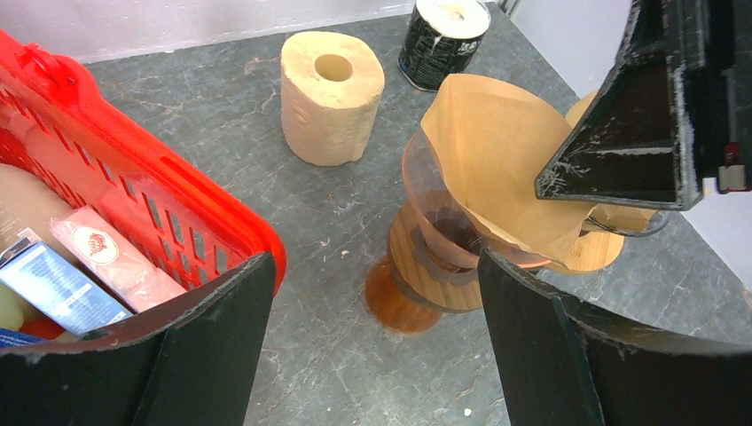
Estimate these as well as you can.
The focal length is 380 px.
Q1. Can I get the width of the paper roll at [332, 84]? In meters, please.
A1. ~0.109 meters

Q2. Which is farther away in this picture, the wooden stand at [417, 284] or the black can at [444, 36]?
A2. the black can

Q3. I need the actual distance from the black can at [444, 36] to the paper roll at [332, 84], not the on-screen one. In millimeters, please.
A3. ~188 millimeters

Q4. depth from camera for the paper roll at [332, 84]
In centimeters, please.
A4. ~39.3 centimeters

